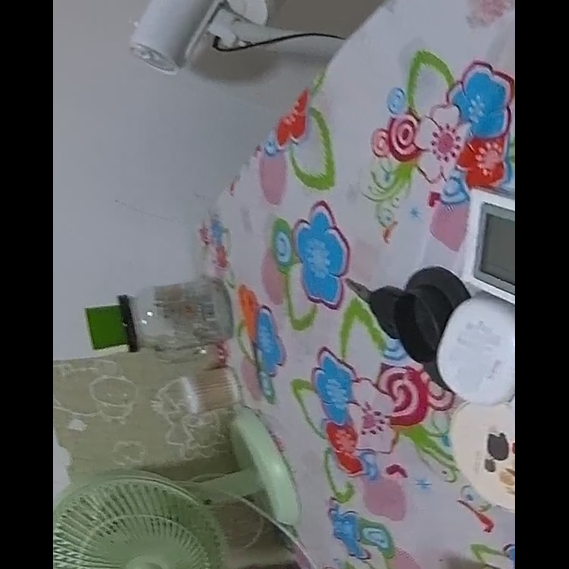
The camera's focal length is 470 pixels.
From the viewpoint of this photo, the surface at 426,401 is 27.1 centimetres away.
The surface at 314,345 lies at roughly 39.3 centimetres from the camera.
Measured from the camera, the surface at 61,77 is 68.1 centimetres away.
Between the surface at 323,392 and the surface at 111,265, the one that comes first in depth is the surface at 323,392.
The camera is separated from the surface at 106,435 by 63.9 centimetres.
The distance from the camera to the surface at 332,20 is 93.0 centimetres.
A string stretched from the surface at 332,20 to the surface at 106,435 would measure 94.1 centimetres.
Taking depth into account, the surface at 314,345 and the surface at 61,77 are 63.2 centimetres apart.
